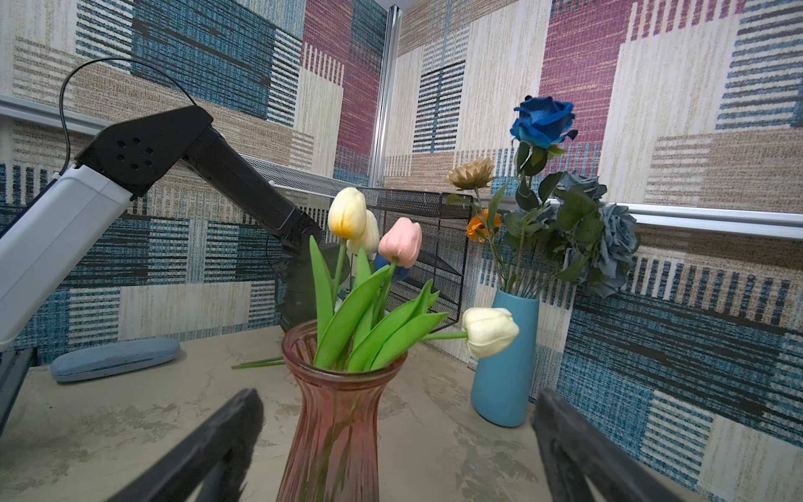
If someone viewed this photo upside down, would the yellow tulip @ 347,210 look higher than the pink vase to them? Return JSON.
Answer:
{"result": "no"}
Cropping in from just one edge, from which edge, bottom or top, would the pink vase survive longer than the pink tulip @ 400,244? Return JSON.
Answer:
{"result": "top"}
